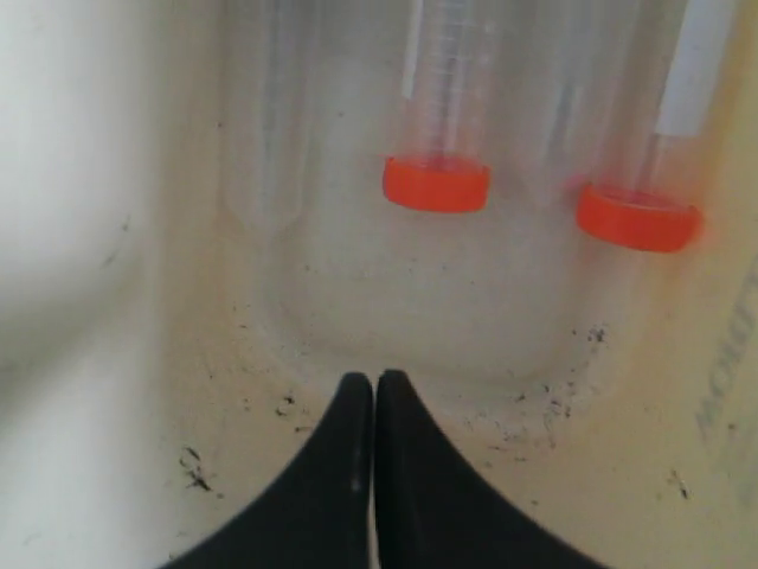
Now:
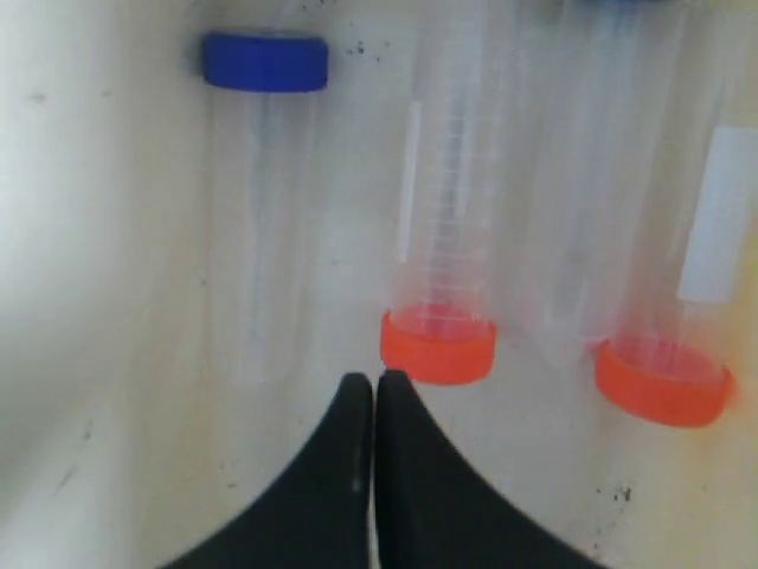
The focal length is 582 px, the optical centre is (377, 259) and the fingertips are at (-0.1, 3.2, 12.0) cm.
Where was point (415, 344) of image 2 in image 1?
[417, 175]
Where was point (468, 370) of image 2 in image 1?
[465, 200]
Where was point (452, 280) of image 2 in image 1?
[453, 113]
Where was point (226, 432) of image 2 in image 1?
[238, 275]
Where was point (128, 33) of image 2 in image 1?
out of view
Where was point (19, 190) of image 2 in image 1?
out of view
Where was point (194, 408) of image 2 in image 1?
[210, 247]
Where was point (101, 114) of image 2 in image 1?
out of view
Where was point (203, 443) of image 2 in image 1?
[217, 284]
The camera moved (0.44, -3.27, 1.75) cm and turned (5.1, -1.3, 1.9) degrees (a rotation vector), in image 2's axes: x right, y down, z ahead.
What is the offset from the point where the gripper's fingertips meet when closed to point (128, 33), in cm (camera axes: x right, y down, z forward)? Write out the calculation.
Same point in image 1: out of view, so can't triangulate
Depth by eye ≈ 13.6 cm
Right of the camera = (x - centre x) × depth / focal length = (128 - 377) × 13.6 / 582 = -5.8 cm
Down from the camera = (y - centre y) × depth / focal length = (33 - 259) × 13.6 / 582 = -5.3 cm
Offset = (right, down, depth) - fingertips = (-5.8, -5.3, 13.6) - (-0.1, 3.2, 12.0) = (-5.7, -8.5, 1.6) cm
Is that point where the fingertips would close? no
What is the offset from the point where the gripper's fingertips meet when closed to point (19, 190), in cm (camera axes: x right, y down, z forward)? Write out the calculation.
Same point in image 1: out of view, so can't triangulate
Depth by eye ≈ 11.6 cm
Right of the camera = (x - centre x) × depth / focal length = (19 - 377) × 11.6 / 582 = -7.1 cm
Down from the camera = (y - centre y) × depth / focal length = (190 - 259) × 11.6 / 582 = -1.4 cm
Offset = (right, down, depth) - fingertips = (-7.1, -1.4, 11.6) - (-0.1, 3.2, 12.0) = (-7.0, -4.6, -0.4) cm
Is that point where the fingertips would close? no
